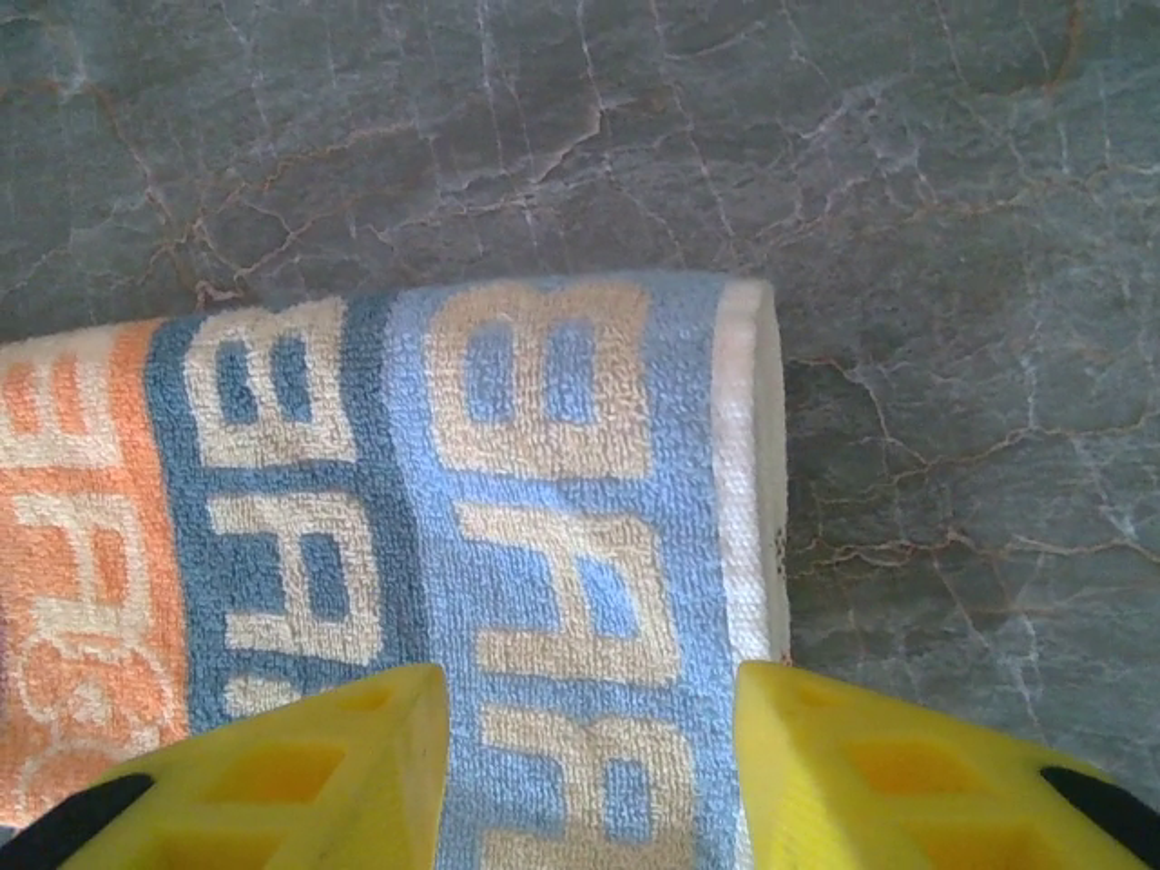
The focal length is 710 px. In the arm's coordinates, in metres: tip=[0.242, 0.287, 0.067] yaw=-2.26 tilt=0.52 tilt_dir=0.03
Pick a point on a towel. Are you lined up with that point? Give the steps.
Towel: at (513, 484)
Where the gripper would land: (649, 625)
Offset right in the picture ≈ -0.023 m
Offset up in the picture ≈ 0.024 m
Picture right, in the arm's axes = (cos(yaw), sin(yaw)) = (cos(-2.26), sin(-2.26)) = (-0.636, -0.772)
Picture up, in the arm's axes = (-sin(yaw), cos(yaw)) = (0.772, -0.636)
Move = offset right × picture right + offset up × picture up = -0.023 × (-0.636, -0.772) + 0.024 × (0.772, -0.636) = (0.033, 0.002) m
New position = tip + move = (0.242, 0.287) + (0.033, 0.002) = (0.275, 0.289) m
Distance to move = √(0.033² + 0.002²) = 0.033 m
Lined up (within 0.02 m)? 0.033 ≥ 0.02, so no
